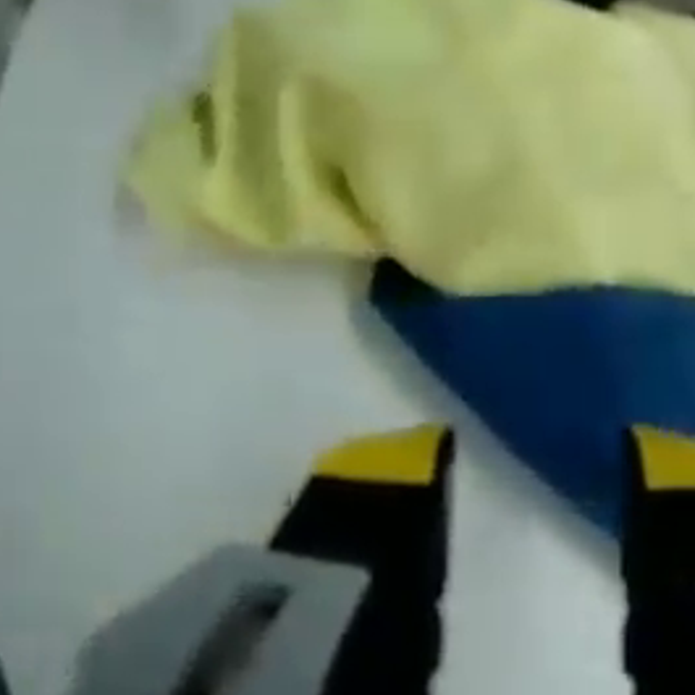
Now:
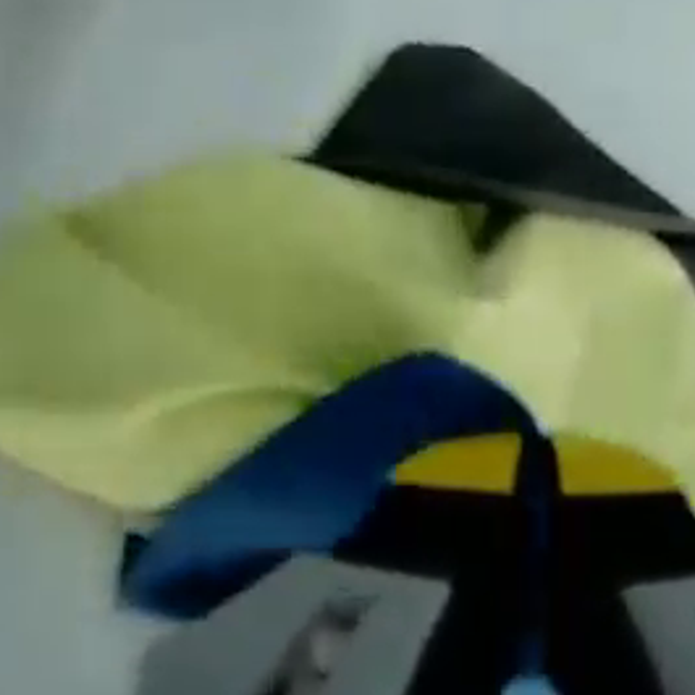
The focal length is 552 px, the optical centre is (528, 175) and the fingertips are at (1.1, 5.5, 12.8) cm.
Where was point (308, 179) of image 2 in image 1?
out of view
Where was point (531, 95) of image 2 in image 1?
out of view
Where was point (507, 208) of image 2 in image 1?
out of view
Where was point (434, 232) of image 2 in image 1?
[558, 1]
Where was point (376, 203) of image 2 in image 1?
out of view
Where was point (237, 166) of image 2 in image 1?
out of view
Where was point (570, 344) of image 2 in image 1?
[681, 88]
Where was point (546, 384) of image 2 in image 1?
[674, 116]
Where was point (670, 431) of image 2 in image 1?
out of view
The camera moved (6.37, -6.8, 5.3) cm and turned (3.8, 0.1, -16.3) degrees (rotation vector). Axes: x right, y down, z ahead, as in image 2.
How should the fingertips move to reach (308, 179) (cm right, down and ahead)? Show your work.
Same point in image 1: out of view, so can't triangulate
Depth ≈ 14.8 cm
Right of the camera ≈ -6.3 cm
Down from the camera ≈ 0.1 cm
Offset = (right, down, depth) − fingertips = (-6.3, 0.1, 14.8) − (1.1, 5.5, 12.8) = (-7.4, -5.4, 2.0) cm
Between the fingers? no
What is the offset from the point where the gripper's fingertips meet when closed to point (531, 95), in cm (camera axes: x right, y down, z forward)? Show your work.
Same point in image 1: out of view, so can't triangulate
Depth ≈ 26.2 cm
Right of the camera = (x − centre x) × depth / focal length = (531 − 528) × 26.2 / 552 = 0.1 cm
Down from the camera = (y − centre y) × depth / focal length = (95 − 175) × 26.2 / 552 = -3.8 cm
Offset = (right, down, depth) − fingertips = (0.1, -3.8, 26.2) − (1.1, 5.5, 12.8) = (-1.0, -9.3, 13.4) cm
Between the fingers? no
